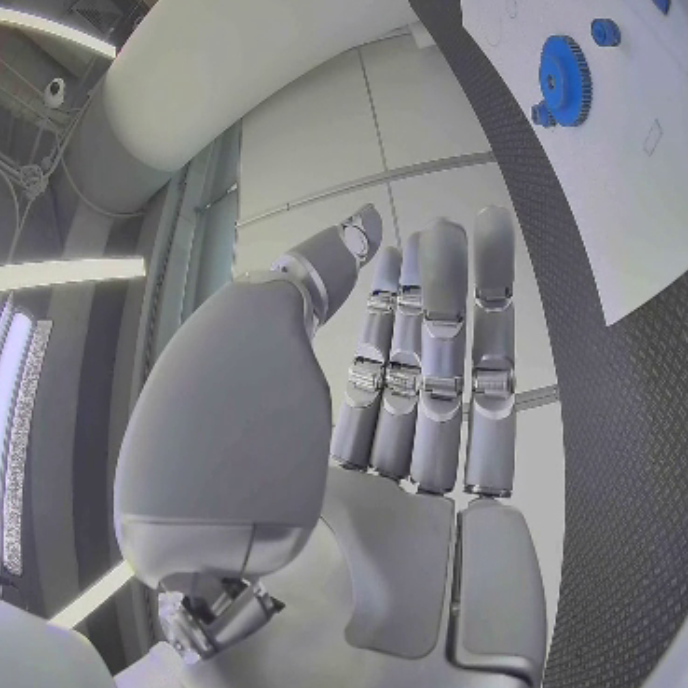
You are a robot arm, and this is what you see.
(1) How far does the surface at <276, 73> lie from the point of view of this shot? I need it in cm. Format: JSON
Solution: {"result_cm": 105}
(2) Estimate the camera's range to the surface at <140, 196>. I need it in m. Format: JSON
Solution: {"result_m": 1.42}
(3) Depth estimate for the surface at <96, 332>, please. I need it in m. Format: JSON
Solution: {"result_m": 1.16}
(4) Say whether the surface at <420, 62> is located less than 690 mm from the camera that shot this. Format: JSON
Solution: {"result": false}
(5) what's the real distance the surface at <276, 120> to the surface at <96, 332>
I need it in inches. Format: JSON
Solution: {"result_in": 67}
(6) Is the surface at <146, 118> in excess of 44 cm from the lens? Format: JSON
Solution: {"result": true}
